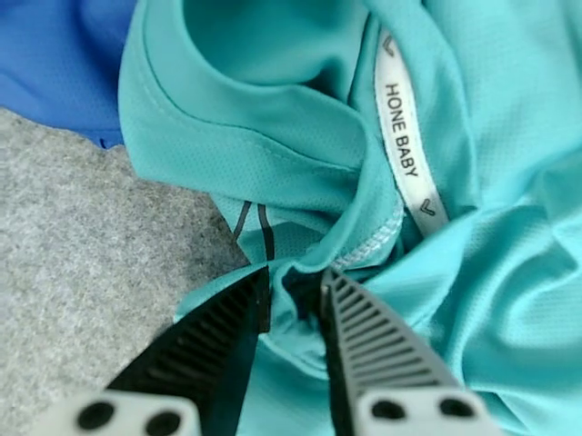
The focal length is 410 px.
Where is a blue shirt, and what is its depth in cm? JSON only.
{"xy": [55, 63], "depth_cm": 12.1}
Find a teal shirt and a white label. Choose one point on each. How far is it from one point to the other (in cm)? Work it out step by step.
Teal shirt: pixel (454, 292), depth ≈ 13.6 cm
White label: pixel (405, 136), depth ≈ 12.4 cm
Offset across the image ≈ 5.3 cm
Depth offset = 13.6 - 12.4 = 1.2 cm
Total distance = sqrt(offset across the image^2 + depth offset^2) = sqrt(5.3^2 + 1.2^2) = 5.4 cm
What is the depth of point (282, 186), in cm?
12.8
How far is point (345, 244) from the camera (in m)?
0.12
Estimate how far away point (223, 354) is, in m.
0.09
